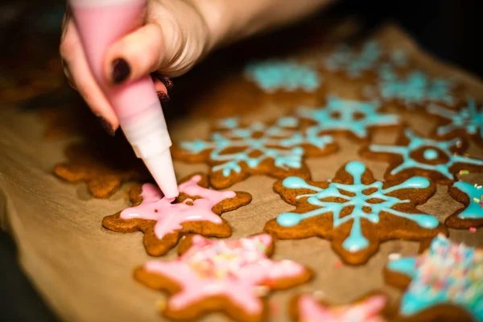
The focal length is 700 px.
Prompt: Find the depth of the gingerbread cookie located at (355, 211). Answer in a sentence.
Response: It's 31.8 centimeters away.

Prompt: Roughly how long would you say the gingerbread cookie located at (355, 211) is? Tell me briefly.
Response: About 8.0 centimeters.

